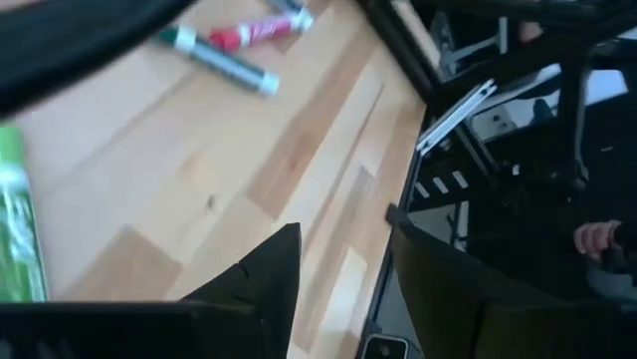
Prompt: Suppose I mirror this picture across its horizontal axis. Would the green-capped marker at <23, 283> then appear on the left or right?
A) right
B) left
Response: B

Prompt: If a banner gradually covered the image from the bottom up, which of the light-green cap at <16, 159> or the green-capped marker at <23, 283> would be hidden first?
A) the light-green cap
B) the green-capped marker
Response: B

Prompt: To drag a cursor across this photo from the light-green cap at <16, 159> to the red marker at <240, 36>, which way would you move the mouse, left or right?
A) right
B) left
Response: A

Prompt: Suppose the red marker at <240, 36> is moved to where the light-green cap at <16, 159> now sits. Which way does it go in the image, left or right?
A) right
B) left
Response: B

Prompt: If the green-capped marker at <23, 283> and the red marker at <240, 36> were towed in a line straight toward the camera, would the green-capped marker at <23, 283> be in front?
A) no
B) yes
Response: B

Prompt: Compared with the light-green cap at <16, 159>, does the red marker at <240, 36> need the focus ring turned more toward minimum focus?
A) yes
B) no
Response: B

